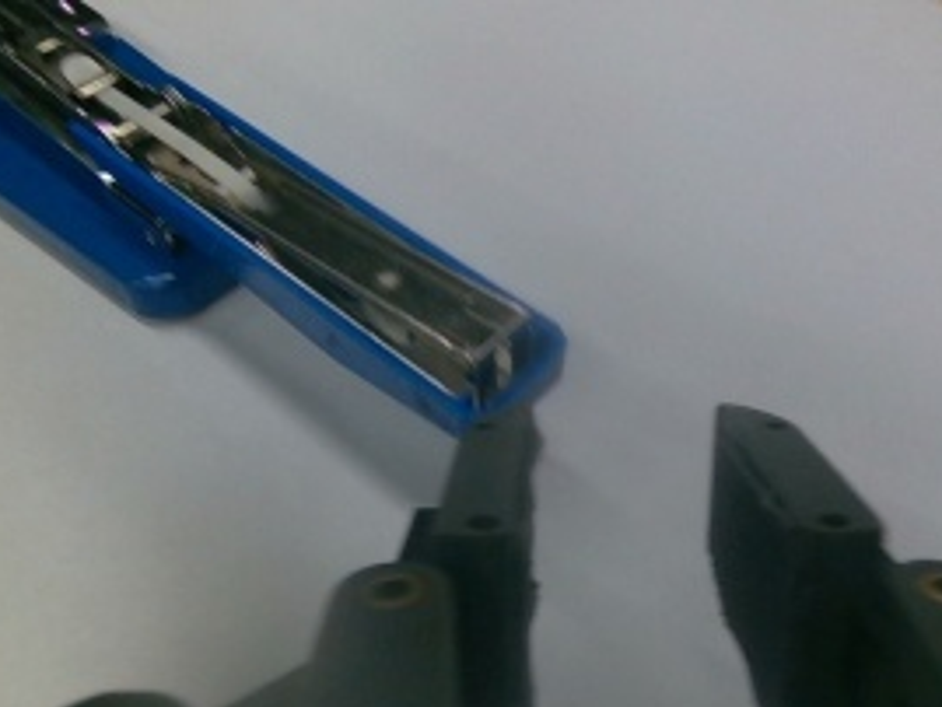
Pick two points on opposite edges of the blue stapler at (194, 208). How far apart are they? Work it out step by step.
Real span ≈ 4.7 cm
Edge pixels: (127, 307), (249, 128)
Span in pixels = √((249 - 127)² + (307 - 128)²) = 217 px
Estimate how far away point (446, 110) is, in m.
0.215
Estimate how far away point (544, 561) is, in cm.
14.5
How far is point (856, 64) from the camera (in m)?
0.241
